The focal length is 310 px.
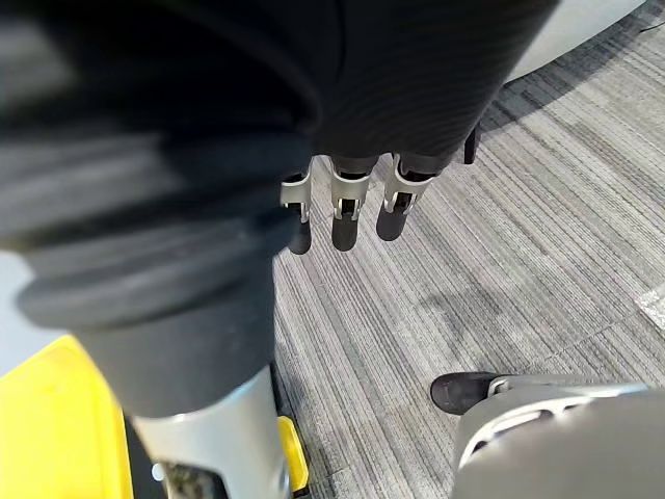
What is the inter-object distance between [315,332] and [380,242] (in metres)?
0.224

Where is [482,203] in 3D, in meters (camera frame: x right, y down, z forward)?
(0.297, -0.112, 0.587)

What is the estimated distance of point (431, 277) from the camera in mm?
578

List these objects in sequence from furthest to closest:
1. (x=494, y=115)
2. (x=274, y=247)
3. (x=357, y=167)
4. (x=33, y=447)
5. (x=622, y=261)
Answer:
(x=494, y=115), (x=622, y=261), (x=33, y=447), (x=357, y=167), (x=274, y=247)

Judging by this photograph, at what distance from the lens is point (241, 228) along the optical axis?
5.5cm

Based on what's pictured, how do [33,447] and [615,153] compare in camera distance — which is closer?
[33,447]

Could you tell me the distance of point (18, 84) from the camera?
34 mm

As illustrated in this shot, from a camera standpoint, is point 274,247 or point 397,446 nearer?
point 274,247

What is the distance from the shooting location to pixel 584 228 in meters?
0.515

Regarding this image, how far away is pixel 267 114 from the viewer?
4.8 cm

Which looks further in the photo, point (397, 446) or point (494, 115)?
point (494, 115)

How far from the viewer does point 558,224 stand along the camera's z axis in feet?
1.740

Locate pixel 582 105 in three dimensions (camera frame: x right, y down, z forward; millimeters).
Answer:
(481, -294, 577)

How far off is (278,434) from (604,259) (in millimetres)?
621

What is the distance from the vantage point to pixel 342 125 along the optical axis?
6.5 centimetres

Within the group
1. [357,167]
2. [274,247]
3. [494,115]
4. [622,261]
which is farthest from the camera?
[494,115]

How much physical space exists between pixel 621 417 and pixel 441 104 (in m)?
0.218

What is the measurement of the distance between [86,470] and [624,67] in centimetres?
97.4

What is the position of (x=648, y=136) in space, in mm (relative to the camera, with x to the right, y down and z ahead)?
(553, -216, 520)

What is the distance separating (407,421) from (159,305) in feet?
1.832

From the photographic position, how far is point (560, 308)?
1.618 ft

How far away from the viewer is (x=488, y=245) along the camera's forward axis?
55.9 cm

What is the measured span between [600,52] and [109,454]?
3.187ft
